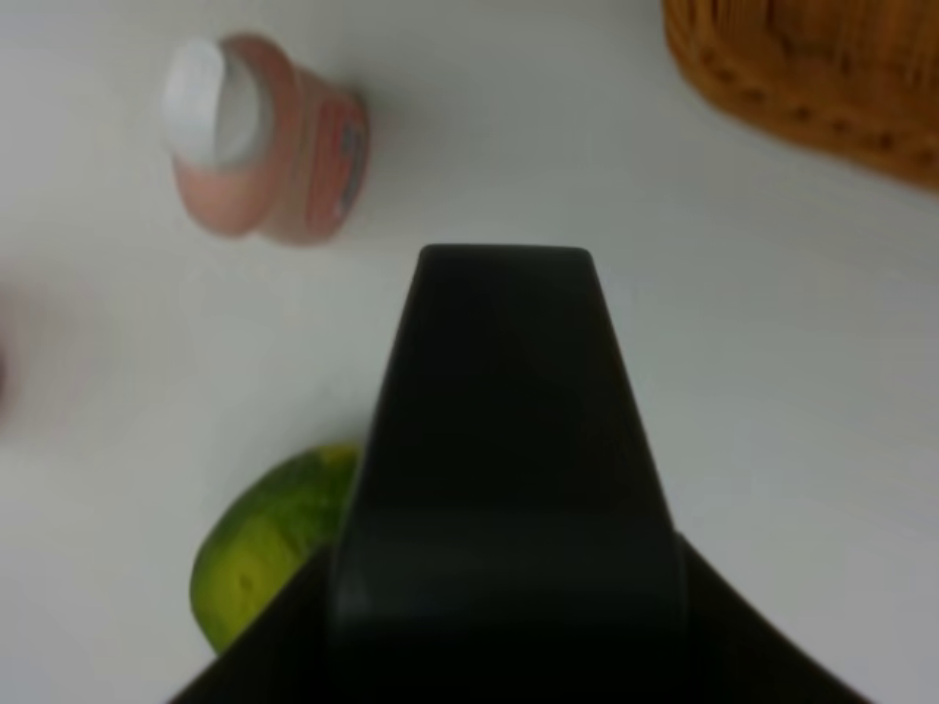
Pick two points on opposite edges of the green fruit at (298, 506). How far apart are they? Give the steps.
True span: about 7.2 cm
Endpoints: (194, 611), (356, 449)
Apparent span = sqrt((356 - 194)^2 + (611 - 449)^2) = 229 px
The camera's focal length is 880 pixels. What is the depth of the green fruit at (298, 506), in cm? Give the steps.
Depth = focal length * true span / apparent span = 880 * 7.2 / 229 = 27.7 cm
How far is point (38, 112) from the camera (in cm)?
32.5
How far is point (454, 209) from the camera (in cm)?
31.8
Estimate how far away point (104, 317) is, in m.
0.33
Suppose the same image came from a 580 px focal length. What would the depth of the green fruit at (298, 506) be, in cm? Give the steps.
Depth = focal length * true span / apparent span = 580 * 7.2 / 229 = 18.2 cm
